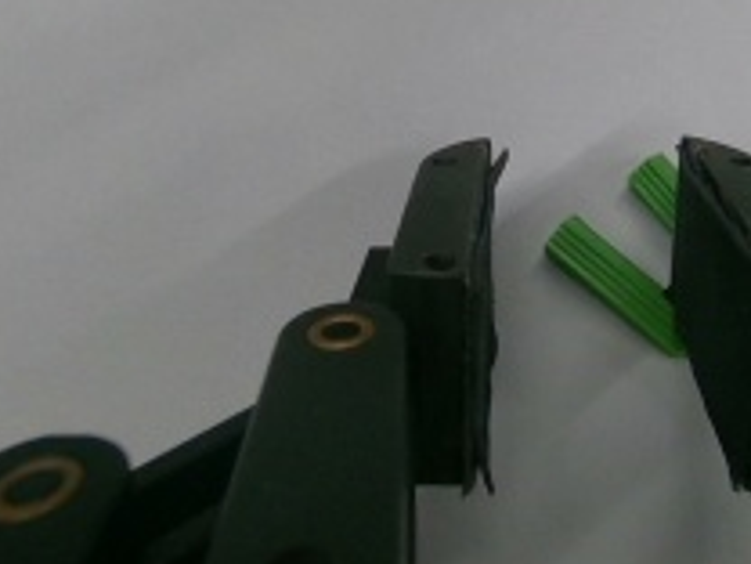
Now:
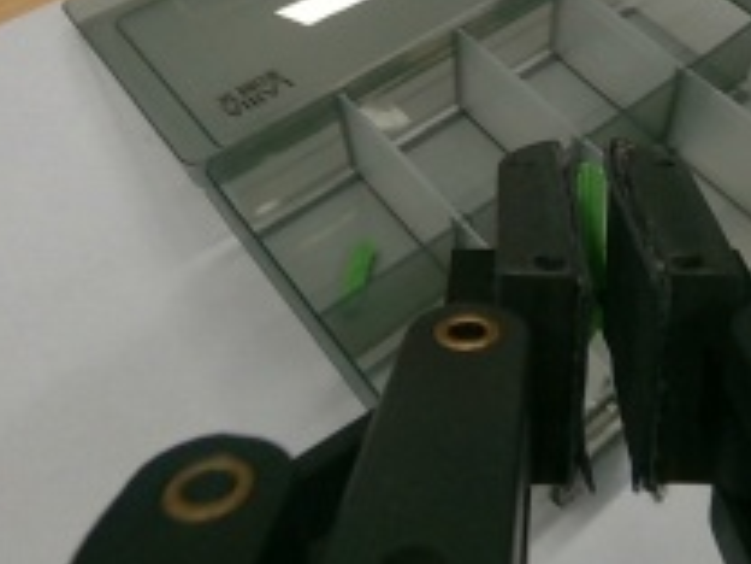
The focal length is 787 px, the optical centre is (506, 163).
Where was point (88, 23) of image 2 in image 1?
out of view
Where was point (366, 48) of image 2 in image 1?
out of view
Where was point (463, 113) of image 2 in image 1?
out of view
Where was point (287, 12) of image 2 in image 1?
out of view
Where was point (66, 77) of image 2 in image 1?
out of view
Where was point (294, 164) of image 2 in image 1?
out of view
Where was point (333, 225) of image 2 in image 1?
out of view
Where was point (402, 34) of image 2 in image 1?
out of view
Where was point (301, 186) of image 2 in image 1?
out of view
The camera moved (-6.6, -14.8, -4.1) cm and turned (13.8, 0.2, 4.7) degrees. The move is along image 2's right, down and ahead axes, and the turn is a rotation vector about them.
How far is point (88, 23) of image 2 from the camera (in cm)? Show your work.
Same point in image 1: out of view, so can't triangulate
Estimated depth ≈ 31.4 cm
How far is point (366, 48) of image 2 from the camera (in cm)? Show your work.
Same point in image 1: out of view, so can't triangulate
Estimated depth ≈ 30.8 cm
